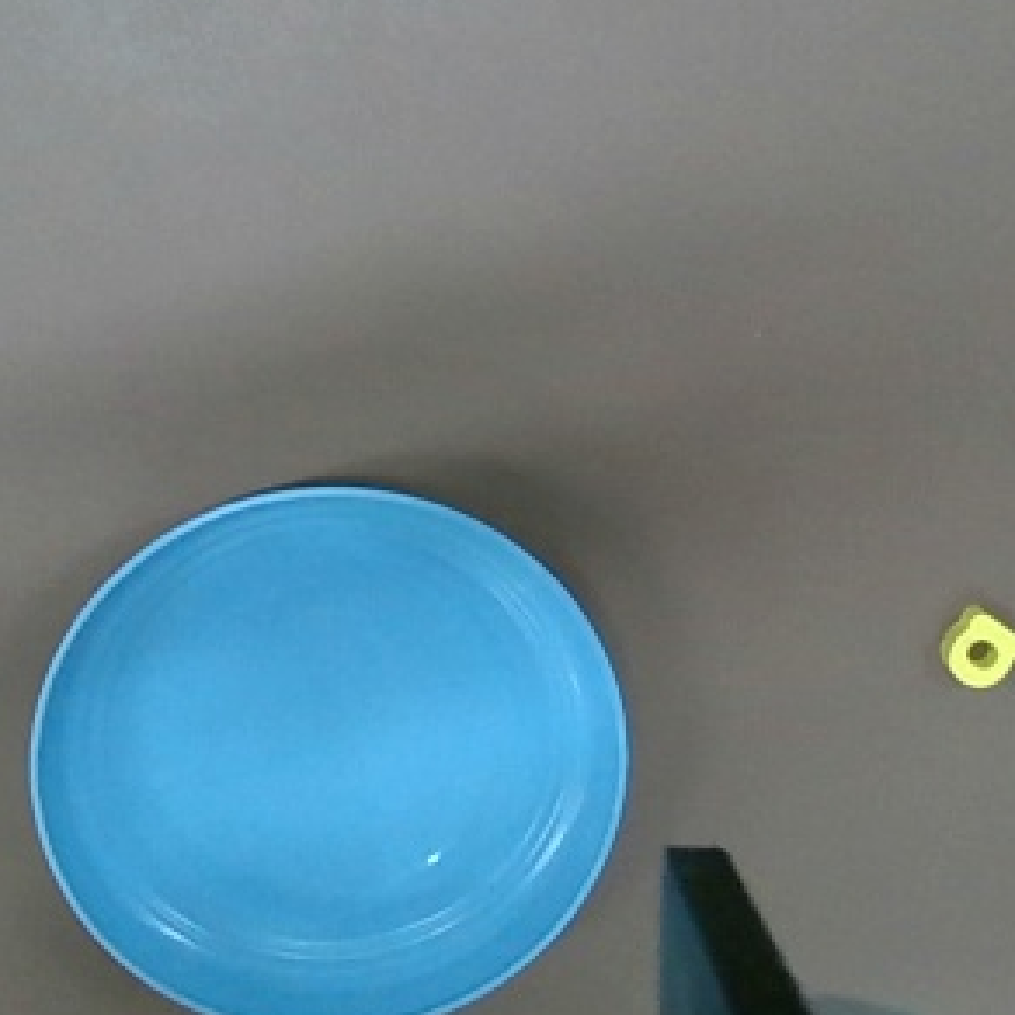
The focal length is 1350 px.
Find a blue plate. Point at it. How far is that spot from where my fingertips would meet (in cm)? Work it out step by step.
Where the fingertips would meet: pixel (308, 889), depth ≈ 16.4 cm
Blue plate: pixel (331, 745), depth ≈ 46.5 cm
Forward = object depth − fingertip depth = 46.5 − 16.4 = 30.1 cm
Right of the fingertips ≈ -1.1 cm
Down from the fingertips ≈ 6.4 cm
Straight-line distance = √(forward² + right² + down²) = √(30.1² + (-1.1)² + 6.4²) = 30.8 cm
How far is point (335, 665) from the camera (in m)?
0.460
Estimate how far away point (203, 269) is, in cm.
43.7
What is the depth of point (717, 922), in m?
0.133
